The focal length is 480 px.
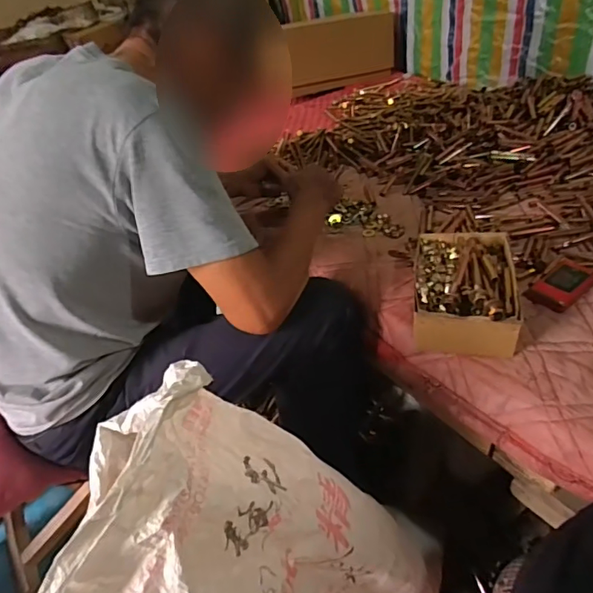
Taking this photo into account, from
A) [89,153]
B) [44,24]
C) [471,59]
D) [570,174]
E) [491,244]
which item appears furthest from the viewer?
[44,24]

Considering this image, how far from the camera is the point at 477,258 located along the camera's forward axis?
67.4cm

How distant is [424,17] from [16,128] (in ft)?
4.42

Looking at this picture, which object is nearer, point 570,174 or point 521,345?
point 521,345

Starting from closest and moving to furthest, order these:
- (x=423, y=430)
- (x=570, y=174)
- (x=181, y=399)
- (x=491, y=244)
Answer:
(x=181, y=399)
(x=491, y=244)
(x=570, y=174)
(x=423, y=430)

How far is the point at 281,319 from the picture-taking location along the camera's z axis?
0.65 metres

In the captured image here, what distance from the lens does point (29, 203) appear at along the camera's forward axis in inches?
21.38

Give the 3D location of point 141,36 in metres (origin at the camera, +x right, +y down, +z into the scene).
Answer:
(-0.211, -0.355, 0.653)

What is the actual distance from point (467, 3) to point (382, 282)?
104.6 centimetres

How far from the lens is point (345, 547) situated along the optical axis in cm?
56.1

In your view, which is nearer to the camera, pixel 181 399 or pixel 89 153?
pixel 181 399

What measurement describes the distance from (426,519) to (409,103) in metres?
1.04

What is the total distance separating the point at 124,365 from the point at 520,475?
0.57 meters

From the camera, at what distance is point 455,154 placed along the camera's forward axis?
1.01m

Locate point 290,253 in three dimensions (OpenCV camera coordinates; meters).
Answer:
(-0.008, -0.062, 0.685)

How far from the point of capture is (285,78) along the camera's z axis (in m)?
0.80

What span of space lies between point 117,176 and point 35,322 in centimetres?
21.4

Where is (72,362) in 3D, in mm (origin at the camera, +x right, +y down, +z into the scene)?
(-295, 86, 630)

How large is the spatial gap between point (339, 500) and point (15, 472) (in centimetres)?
44.7

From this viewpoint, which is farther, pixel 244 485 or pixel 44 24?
pixel 44 24

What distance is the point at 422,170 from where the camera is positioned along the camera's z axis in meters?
1.02

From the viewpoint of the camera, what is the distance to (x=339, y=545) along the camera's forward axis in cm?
55.1

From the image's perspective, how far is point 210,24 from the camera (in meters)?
0.66
